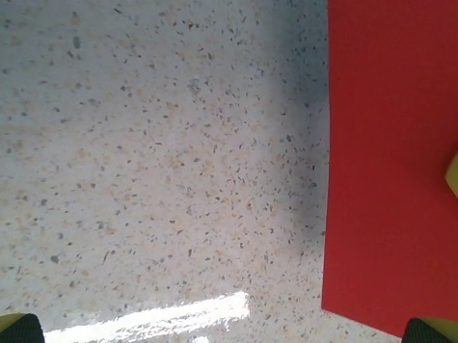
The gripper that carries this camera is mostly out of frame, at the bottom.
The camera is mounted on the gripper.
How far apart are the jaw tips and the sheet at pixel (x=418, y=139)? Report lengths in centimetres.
Approx. 13 centimeters

